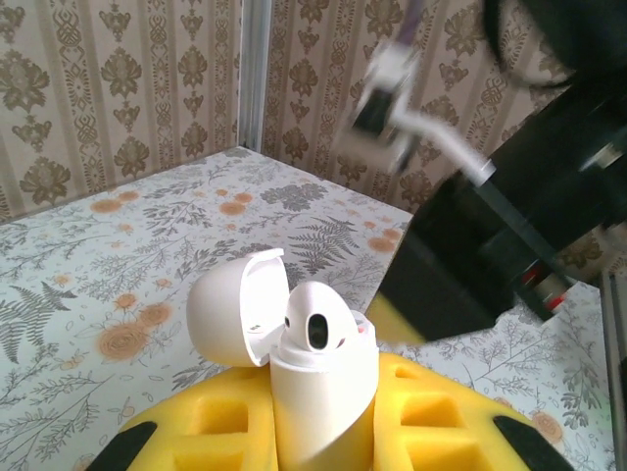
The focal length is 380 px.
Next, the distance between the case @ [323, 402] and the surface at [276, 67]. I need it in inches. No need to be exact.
Roughly 32 inches.
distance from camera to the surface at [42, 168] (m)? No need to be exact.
Roughly 0.54 metres.
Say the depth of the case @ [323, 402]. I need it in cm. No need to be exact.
Roughly 6 centimetres.
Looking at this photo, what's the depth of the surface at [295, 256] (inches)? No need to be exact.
Roughly 21 inches.
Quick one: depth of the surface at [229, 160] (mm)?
Roughly 759 millimetres.
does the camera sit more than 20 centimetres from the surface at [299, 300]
No.
